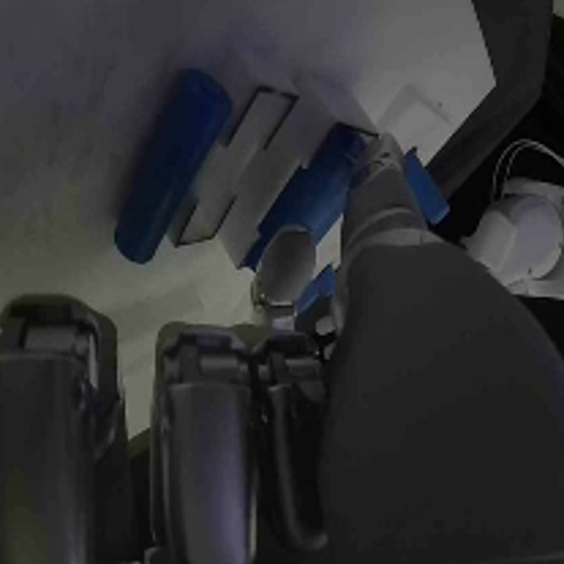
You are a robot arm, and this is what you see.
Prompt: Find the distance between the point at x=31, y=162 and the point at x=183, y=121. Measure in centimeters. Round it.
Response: About 4cm

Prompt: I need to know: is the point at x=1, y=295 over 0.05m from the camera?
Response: Yes

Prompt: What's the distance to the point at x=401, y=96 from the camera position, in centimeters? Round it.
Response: About 18cm

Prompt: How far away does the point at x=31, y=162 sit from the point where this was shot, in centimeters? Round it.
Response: About 8cm

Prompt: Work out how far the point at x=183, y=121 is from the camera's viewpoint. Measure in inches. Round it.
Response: About 4in

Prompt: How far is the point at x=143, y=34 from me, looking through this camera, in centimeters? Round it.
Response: About 7cm

